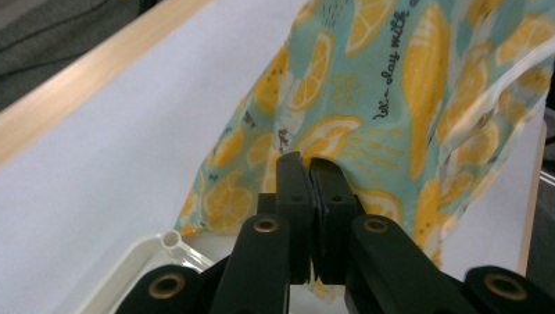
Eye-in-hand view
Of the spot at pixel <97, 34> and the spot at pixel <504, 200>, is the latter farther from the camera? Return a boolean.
false
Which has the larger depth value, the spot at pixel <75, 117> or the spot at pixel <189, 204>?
the spot at pixel <75, 117>
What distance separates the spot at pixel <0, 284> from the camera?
24.9 centimetres
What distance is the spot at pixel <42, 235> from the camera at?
27.1 centimetres
